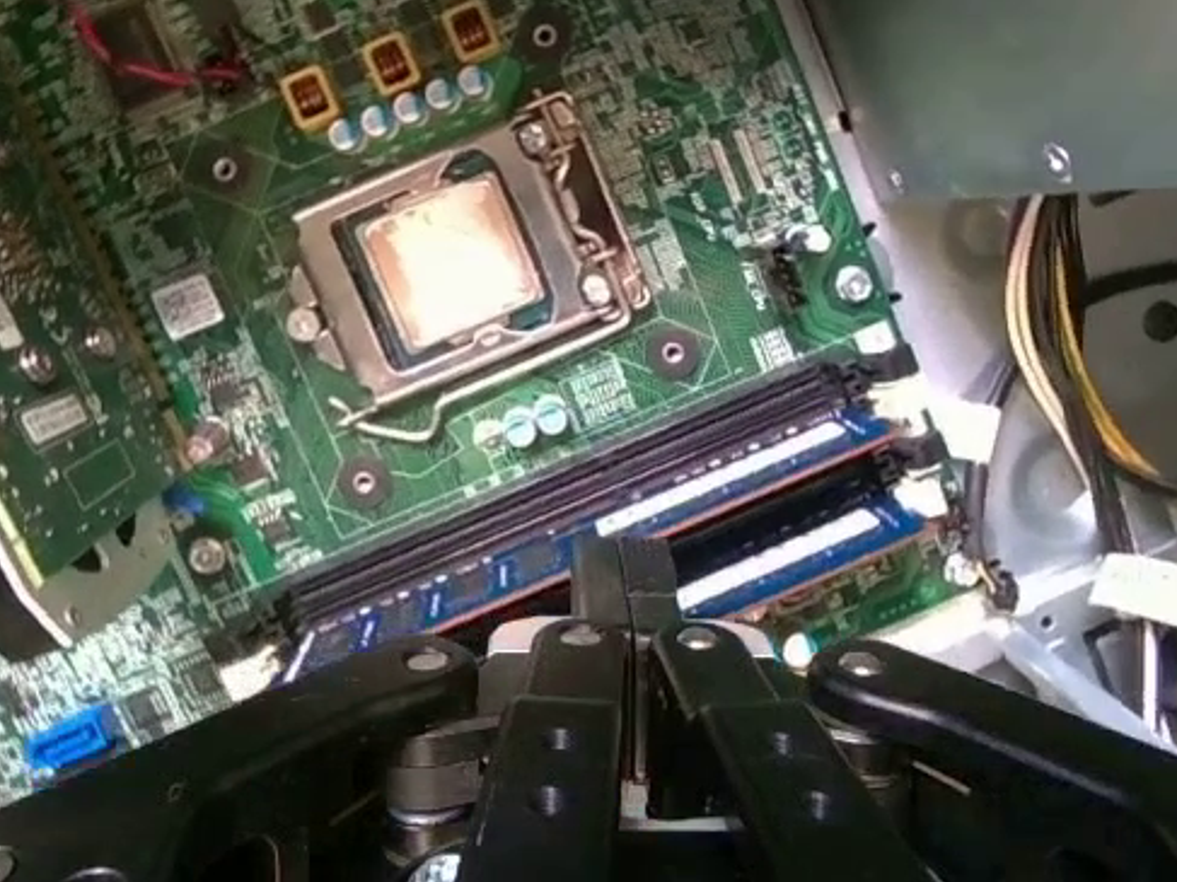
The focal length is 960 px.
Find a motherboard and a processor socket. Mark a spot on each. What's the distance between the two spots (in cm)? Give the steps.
Motherboard: at (383, 233), depth ≈ 20.4 cm
Processor socket: at (479, 262), depth ≈ 20.6 cm
Offset across the image ≈ 2.1 cm
Depth offset = 20.6 − 20.4 = 0.2 cm
Distance = √(offset across the image² + depth offset²) = √(2.1² + 0.2²) = 2.1 cm
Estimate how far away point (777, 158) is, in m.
0.211
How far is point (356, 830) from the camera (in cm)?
10.4
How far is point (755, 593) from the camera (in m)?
0.191
